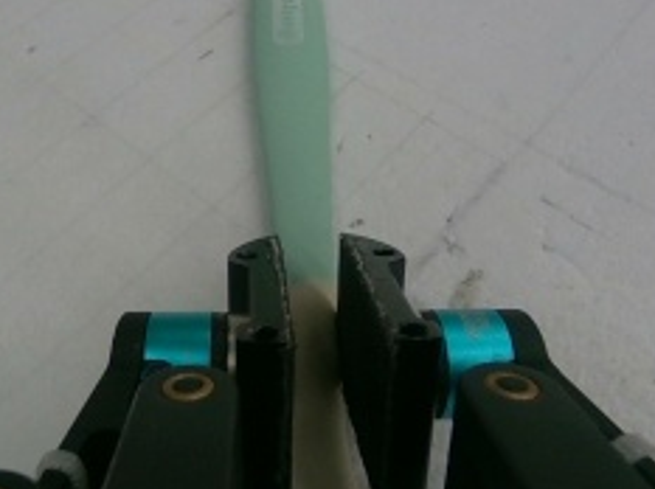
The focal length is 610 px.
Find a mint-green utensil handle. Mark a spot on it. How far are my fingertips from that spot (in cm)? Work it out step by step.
Where the fingertips would meet: pixel (296, 302), depth ≈ 11.2 cm
Mint-green utensil handle: pixel (290, 66), depth ≈ 14.6 cm
Ahead = object depth − fingertip depth = 14.6 − 11.2 = 3.4 cm
Right of the fingertips ≈ 0.1 cm
Down from the fingertips ≈ -5.4 cm
Total distance = √(ahead² + right² + down²) = √(3.4² + 0.1² + (-5.4)²) = 6.4 cm
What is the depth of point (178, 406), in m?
0.065
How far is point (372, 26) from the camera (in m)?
0.155
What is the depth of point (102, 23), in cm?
16.0
